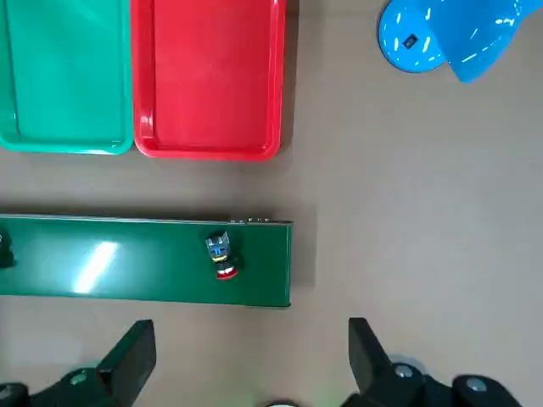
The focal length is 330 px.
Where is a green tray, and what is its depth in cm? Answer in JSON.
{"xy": [87, 258], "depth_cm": 58.9}
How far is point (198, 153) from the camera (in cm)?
59.2
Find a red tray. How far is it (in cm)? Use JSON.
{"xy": [208, 55], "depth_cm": 58.7}
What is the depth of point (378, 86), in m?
0.589
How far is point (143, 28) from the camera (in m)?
0.568
